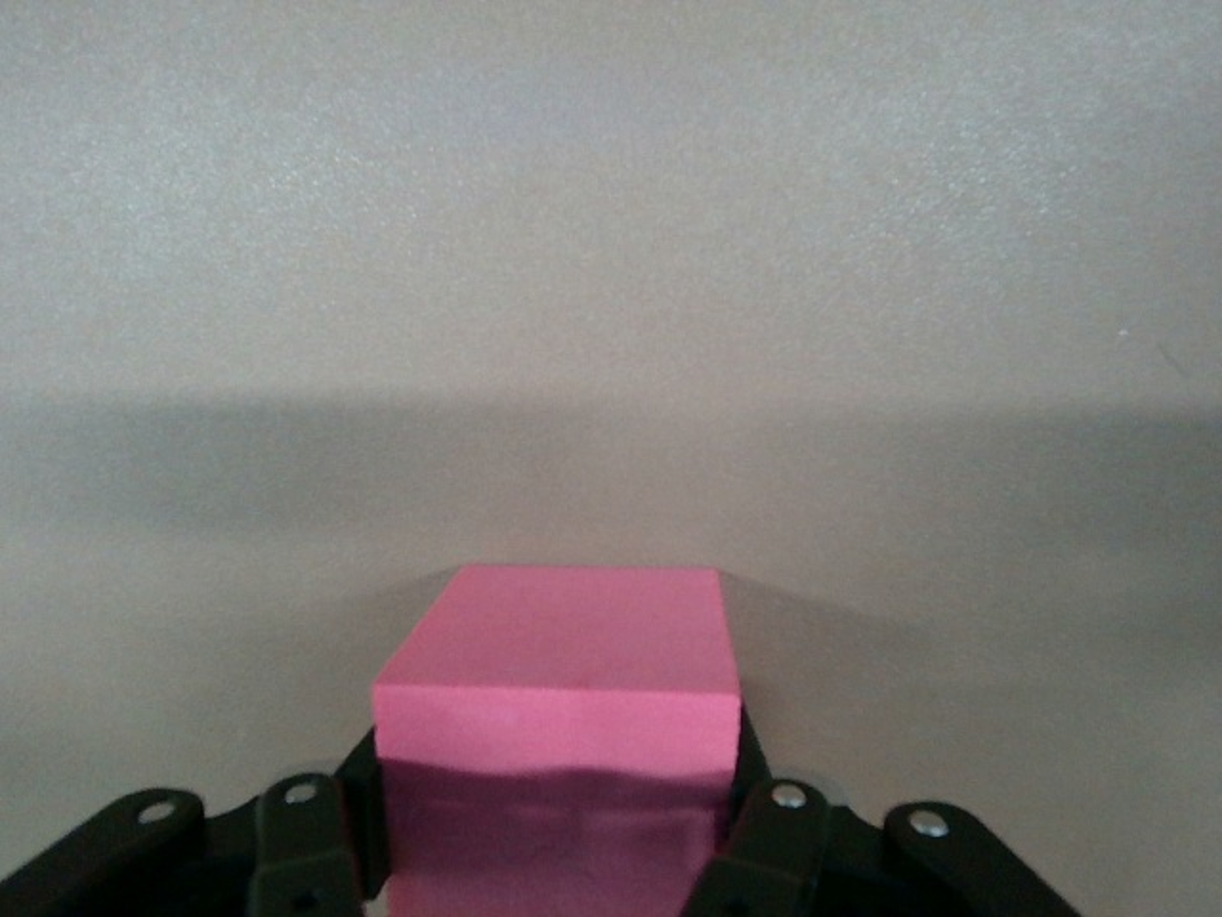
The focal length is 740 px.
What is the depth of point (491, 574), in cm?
16.7
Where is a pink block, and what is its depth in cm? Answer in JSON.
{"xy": [558, 705], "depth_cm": 11.7}
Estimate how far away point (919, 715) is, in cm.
17.4
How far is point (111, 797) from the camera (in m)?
0.194
